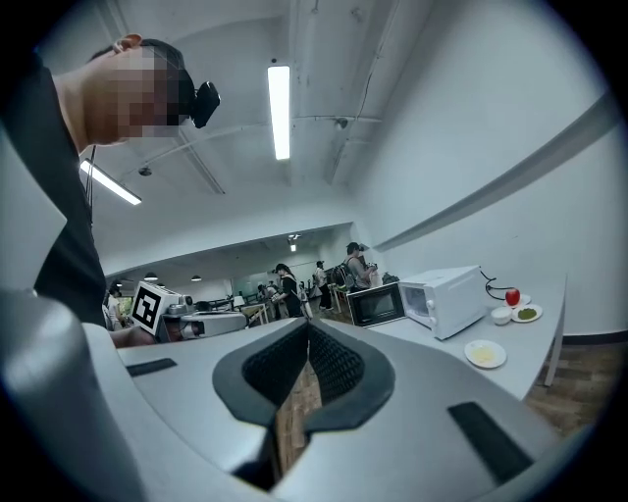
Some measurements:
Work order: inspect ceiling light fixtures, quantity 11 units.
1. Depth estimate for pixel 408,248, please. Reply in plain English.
It's about 2.19 m away.
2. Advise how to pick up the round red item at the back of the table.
Grip it gently around its sides.
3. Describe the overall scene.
A gripper is seen up close in a bright, white-walled room, with a person wearing a head-mounted device on the left. A white table on the right holds an appliance and some dishes. Several other people are standing in the background.
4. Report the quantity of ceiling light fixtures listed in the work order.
The work order lists 11 units.
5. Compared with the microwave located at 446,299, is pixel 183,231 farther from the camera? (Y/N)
Y.
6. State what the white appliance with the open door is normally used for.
It is normally used for heating food.
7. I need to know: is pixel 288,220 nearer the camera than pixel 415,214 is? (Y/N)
N.
